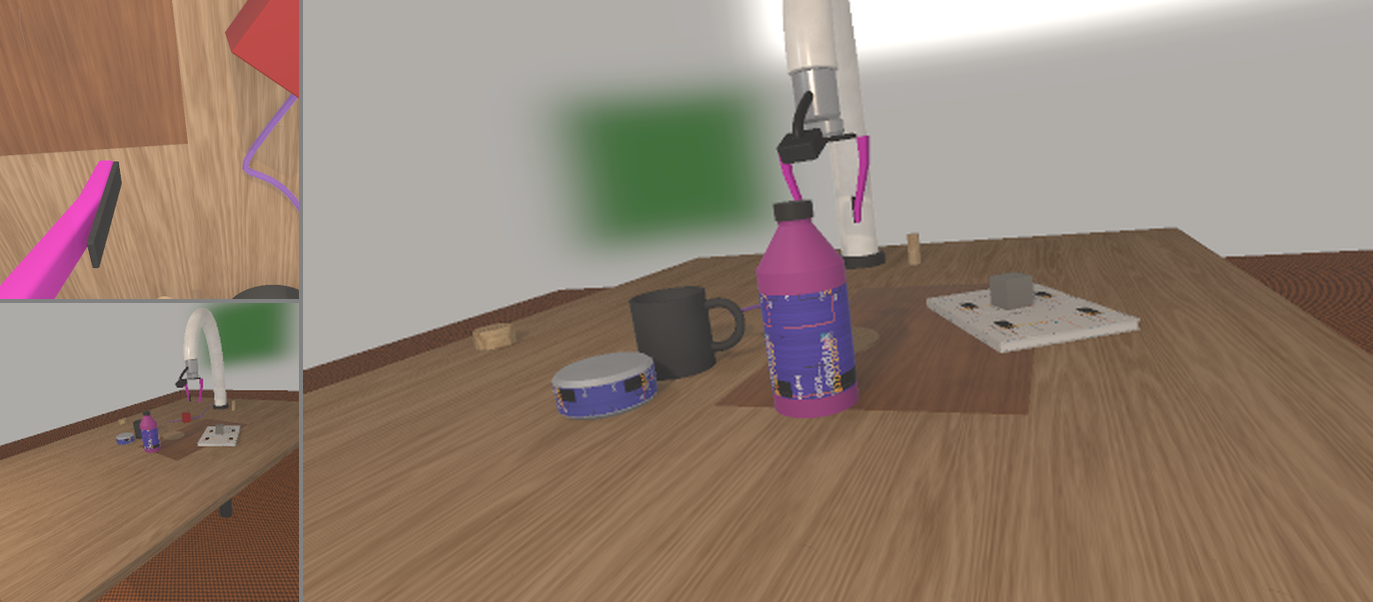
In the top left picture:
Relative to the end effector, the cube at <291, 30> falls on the right.
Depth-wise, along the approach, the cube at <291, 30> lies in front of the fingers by 5.8 cm.
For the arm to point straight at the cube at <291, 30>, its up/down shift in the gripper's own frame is 3.7 cm up.
